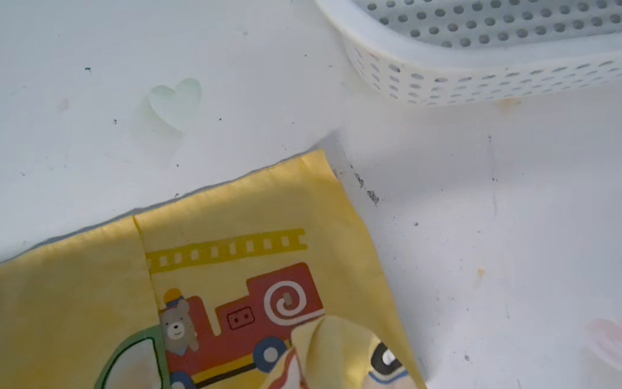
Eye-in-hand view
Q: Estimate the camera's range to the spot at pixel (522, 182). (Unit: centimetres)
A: 24.8 centimetres
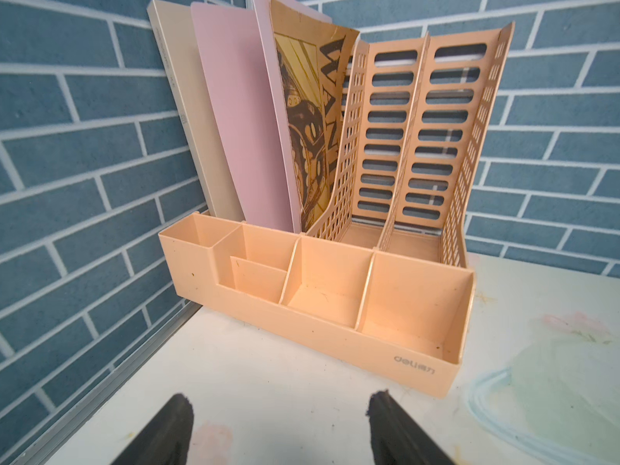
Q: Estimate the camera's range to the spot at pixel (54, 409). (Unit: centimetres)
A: 24.1 centimetres
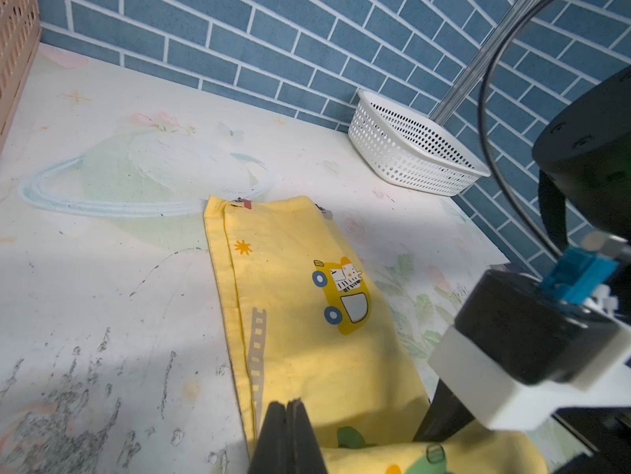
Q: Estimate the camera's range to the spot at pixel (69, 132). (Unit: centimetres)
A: 25.6 centimetres
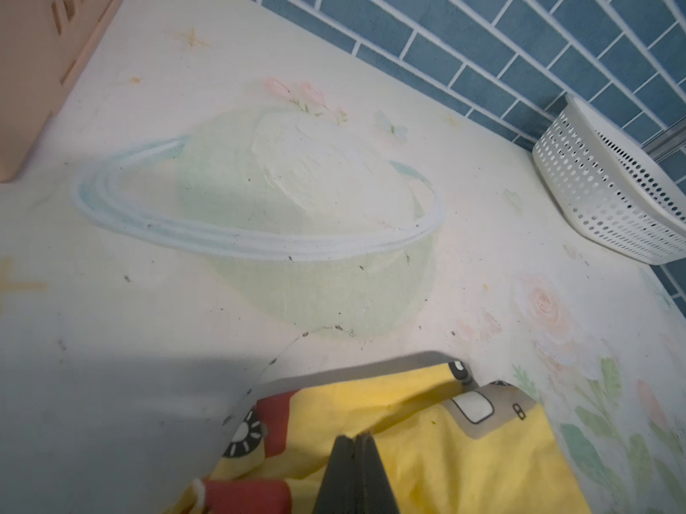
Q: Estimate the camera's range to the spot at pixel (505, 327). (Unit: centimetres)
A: 23.5 centimetres
